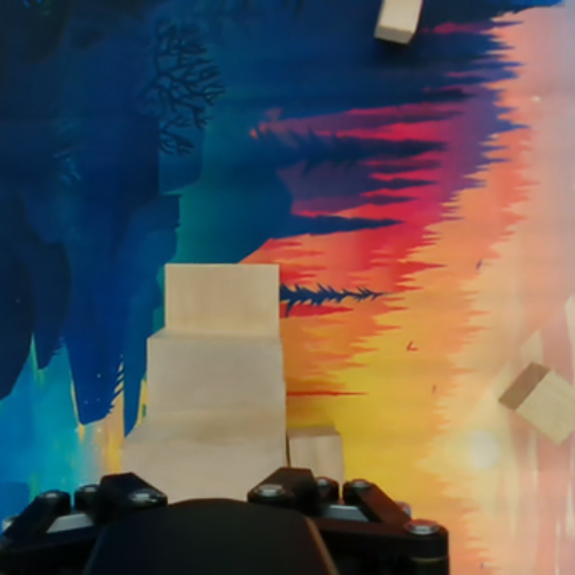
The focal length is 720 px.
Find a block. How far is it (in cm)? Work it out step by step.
Location: (542, 396)
Opposite edges: (530, 423), (563, 380)
Size in the image = √((563 − 530)² + (423 − 380)²) = 54 px
Physical size ≈ 2.9 cm
Distance = focal length × physical size ÷ size in the image = 720 × 2.9 ÷ 54 = 38.7 cm
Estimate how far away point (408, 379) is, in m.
0.425
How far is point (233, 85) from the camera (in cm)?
42.4
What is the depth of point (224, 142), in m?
0.426
